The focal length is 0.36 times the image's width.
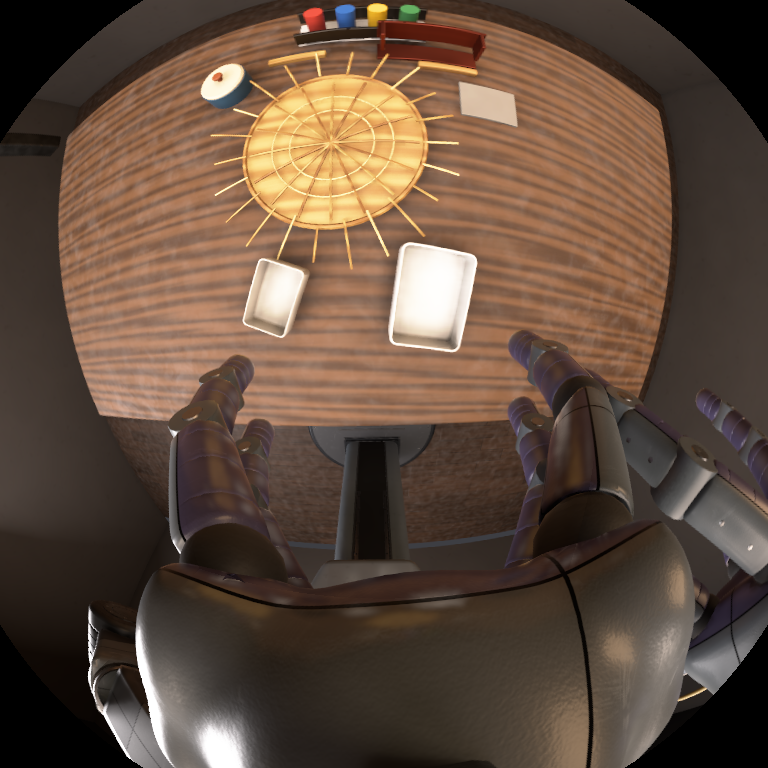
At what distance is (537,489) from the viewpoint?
0.10 metres

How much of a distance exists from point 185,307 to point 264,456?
547 mm

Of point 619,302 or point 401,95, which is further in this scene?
point 619,302

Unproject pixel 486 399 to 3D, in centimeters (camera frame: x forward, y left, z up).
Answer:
(60.6, -23.9, -3.6)

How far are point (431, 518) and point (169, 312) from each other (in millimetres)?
2111

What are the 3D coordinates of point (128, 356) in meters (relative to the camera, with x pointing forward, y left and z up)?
(0.517, 0.704, 0.076)

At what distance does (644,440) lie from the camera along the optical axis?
0.205ft

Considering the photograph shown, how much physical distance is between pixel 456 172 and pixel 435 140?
0.08m

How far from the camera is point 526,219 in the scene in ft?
1.39

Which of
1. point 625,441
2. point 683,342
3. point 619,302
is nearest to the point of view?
point 625,441

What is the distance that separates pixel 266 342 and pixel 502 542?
104.79 inches

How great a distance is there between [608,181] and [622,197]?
6.0 cm

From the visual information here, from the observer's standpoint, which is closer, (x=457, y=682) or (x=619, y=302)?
(x=457, y=682)

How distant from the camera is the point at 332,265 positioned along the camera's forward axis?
0.47m

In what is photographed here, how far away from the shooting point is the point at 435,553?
6.942ft

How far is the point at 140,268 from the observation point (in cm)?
42.1

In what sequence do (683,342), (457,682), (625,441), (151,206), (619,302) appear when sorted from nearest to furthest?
1. (457,682)
2. (625,441)
3. (151,206)
4. (619,302)
5. (683,342)

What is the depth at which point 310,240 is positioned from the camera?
0.44m

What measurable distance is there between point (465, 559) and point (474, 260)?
2.48m

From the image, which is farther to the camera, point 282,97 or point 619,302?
point 619,302

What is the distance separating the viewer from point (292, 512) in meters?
1.89

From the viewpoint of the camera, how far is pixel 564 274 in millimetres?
473

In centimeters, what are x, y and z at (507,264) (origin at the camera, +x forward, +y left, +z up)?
(46.8, -24.5, 23.7)
